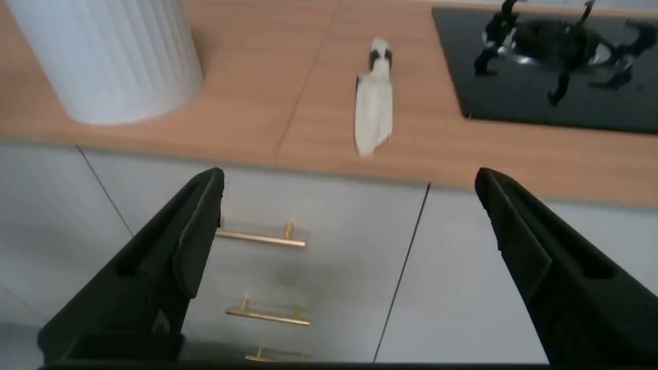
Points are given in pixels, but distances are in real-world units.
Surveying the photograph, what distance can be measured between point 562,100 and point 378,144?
0.851 ft

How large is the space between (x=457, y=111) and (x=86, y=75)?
1.273ft

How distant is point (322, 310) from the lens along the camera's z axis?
2.182ft

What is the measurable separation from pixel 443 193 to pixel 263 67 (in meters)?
0.285

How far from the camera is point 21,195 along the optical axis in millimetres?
464

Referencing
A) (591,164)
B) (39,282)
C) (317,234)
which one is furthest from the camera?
(39,282)

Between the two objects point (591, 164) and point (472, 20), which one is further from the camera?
point (472, 20)

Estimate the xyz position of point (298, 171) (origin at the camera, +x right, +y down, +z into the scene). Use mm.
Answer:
(-31, -13, 360)

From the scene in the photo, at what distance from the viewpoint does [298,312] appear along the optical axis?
0.673 m

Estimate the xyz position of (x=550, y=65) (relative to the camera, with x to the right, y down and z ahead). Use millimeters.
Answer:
(320, -169, 478)

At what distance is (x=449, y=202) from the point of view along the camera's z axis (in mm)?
374

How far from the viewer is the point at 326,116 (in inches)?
14.60

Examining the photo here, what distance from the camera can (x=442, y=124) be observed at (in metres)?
0.370

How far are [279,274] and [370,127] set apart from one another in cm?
33.0

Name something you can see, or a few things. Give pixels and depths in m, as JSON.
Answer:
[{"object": "holder", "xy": [108, 51], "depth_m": 0.310}, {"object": "knife", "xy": [374, 97], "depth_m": 0.380}]

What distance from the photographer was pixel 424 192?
368 millimetres

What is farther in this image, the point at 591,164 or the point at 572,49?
the point at 572,49

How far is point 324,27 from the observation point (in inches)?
22.37
